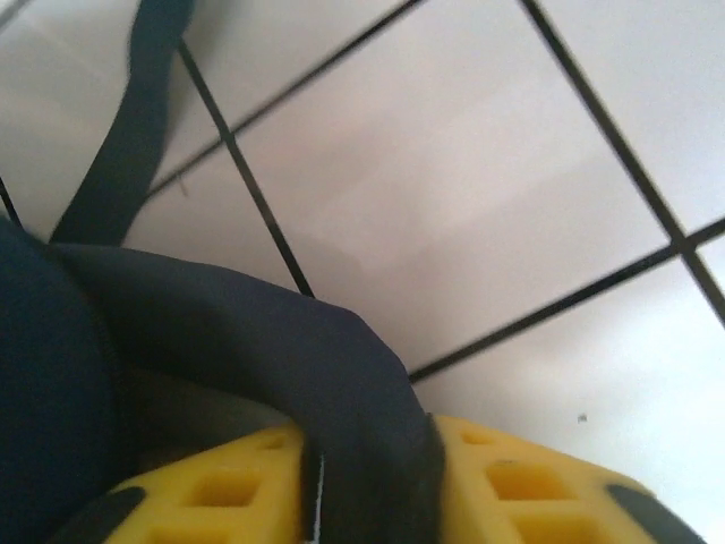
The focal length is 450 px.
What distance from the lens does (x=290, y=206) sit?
147mm

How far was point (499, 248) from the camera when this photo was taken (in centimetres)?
12.9

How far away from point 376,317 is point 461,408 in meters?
0.037

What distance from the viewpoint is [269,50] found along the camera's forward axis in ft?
0.485

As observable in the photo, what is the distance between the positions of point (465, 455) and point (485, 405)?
62 mm

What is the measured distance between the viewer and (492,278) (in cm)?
12.9

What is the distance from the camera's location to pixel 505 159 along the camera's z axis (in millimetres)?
128

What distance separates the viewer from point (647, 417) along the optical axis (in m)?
0.119

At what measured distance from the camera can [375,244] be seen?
0.139 metres

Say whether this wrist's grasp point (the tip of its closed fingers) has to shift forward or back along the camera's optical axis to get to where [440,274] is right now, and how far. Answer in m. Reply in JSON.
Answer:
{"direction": "forward", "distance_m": 0.041}

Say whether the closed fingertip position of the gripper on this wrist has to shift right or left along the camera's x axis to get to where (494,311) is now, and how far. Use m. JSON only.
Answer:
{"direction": "right", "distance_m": 0.036}

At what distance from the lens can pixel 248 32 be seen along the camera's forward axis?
150mm

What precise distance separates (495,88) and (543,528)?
0.113 meters

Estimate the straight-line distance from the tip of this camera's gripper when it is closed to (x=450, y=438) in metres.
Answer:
0.021

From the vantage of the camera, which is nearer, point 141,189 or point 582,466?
point 582,466

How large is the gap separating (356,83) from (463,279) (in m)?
0.069

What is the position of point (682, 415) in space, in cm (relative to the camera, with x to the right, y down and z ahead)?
(8.4, 3.6, 11.6)

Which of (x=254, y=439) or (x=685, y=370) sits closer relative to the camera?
(x=254, y=439)

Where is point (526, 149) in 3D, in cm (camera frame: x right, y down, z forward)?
(4.6, -3.6, 12.6)

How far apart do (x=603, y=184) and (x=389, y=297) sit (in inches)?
2.66

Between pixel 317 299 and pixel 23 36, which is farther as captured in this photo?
pixel 23 36

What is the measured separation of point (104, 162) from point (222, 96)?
0.177 feet

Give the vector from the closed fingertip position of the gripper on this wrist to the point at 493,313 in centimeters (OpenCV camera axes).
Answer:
(3.6, -2.4, 3.6)

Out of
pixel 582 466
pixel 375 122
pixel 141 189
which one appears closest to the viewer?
pixel 582 466

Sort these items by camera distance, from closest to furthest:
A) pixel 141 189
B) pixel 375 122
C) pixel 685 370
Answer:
pixel 685 370 < pixel 375 122 < pixel 141 189

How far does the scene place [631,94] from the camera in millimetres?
118

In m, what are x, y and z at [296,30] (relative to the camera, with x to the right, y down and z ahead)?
(-0.021, -0.080, 0.145)
